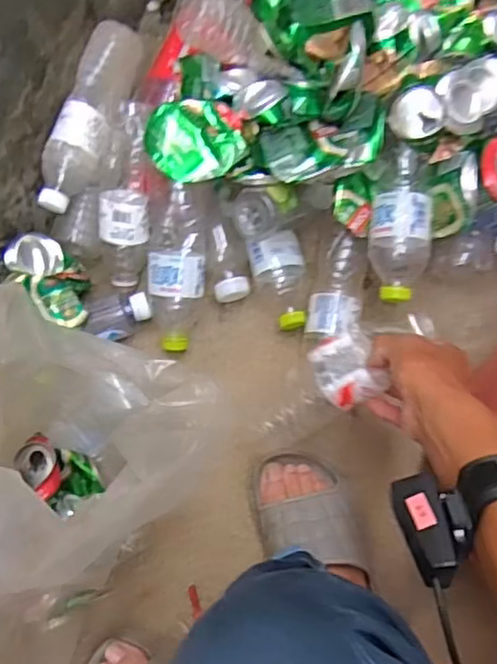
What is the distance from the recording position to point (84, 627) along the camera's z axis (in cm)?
69.5

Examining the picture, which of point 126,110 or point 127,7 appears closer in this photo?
point 126,110

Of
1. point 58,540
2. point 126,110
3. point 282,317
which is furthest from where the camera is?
point 282,317

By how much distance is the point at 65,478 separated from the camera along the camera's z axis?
26.12 inches

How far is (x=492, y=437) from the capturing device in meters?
0.445

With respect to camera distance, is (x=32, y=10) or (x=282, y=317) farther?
(x=282, y=317)

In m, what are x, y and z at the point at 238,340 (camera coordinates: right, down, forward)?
(-0.012, 0.010, 0.789)

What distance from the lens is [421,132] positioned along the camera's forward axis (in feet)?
2.164

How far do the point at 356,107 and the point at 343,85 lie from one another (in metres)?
0.051

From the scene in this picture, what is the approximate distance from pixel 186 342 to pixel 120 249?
0.133m

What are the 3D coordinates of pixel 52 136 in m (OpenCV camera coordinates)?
(-0.218, -0.217, 0.719)

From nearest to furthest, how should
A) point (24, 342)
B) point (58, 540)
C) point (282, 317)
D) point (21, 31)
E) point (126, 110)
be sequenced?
1. point (58, 540)
2. point (24, 342)
3. point (21, 31)
4. point (126, 110)
5. point (282, 317)

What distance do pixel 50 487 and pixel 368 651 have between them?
0.397 metres

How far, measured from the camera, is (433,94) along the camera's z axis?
2.168 feet

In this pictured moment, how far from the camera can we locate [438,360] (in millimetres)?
524

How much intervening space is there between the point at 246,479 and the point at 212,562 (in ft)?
0.328

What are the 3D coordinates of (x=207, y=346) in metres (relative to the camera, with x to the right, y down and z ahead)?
(-0.049, 0.018, 0.782)

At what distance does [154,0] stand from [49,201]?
1.183 feet

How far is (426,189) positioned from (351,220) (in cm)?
8.7

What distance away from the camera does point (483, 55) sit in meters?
0.704

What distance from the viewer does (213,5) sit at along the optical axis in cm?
70.0

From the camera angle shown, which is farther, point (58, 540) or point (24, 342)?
point (24, 342)

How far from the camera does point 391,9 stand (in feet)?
2.313
